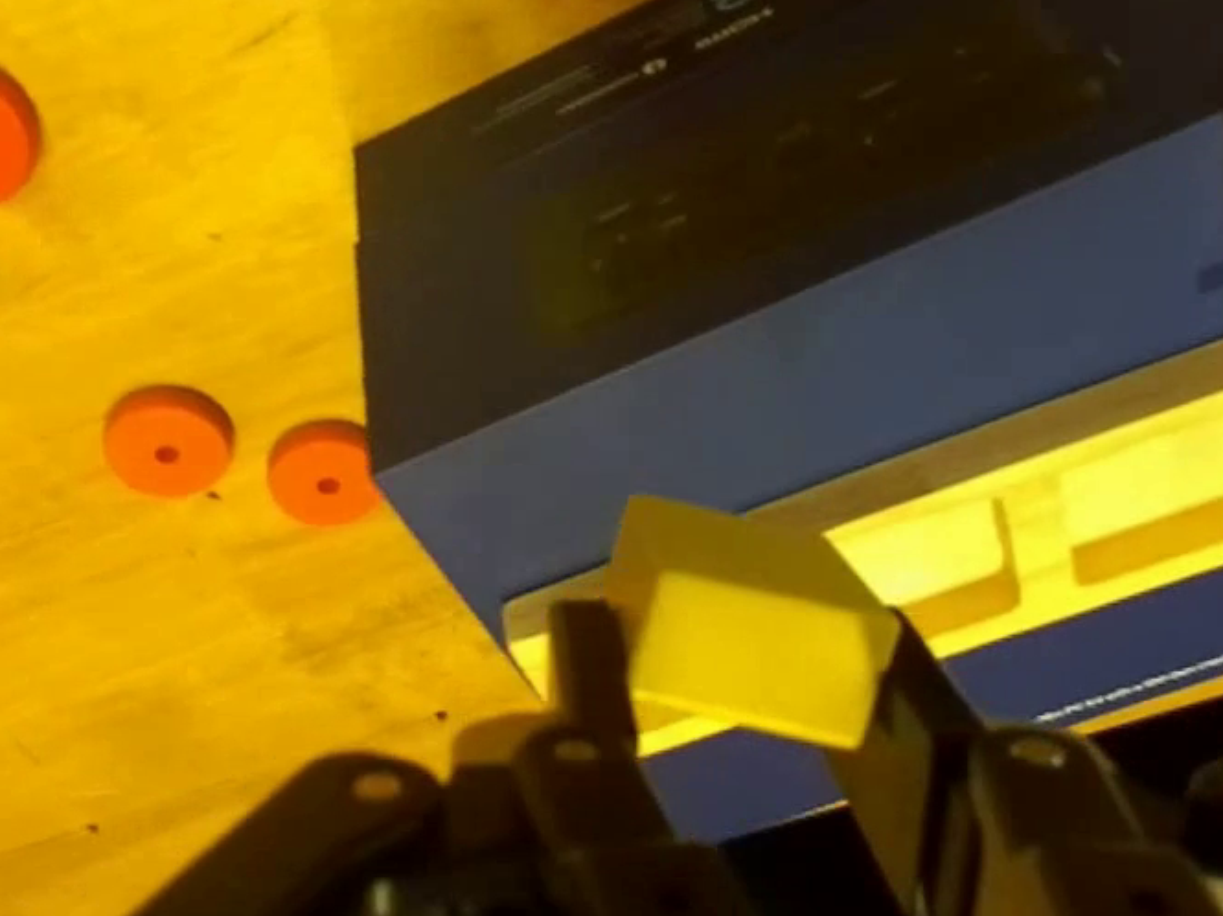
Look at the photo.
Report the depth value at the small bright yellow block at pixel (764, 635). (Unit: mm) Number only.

152

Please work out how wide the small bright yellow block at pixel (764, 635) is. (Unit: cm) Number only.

3.4

